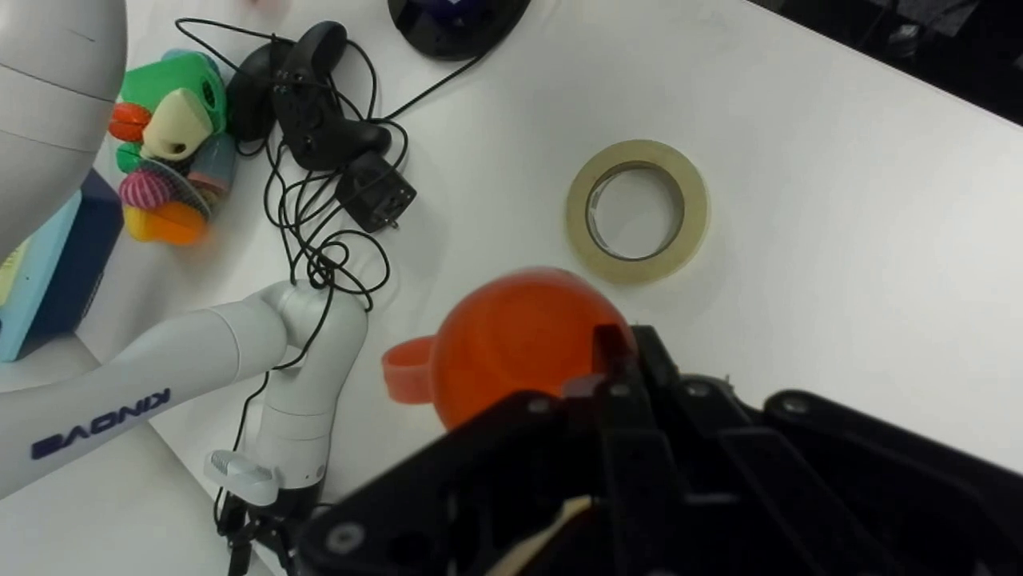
Edge to edge, the tape roll at pixel [634, 154] spans 0.113 meters.
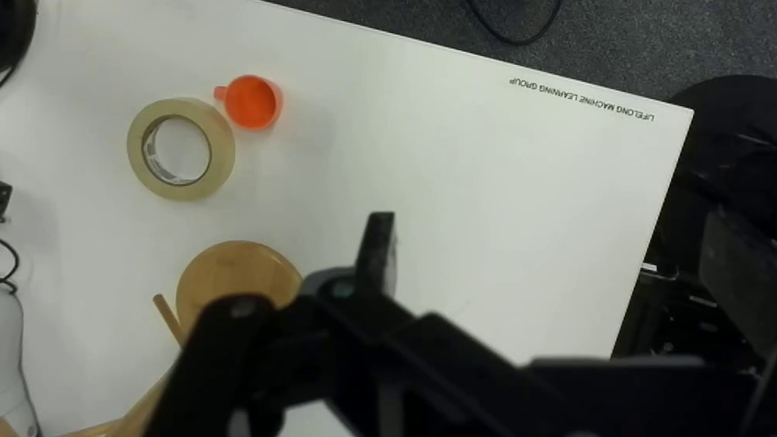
Edge to edge, the orange-red plastic cup at pixel [249, 96] spans 0.062 meters.
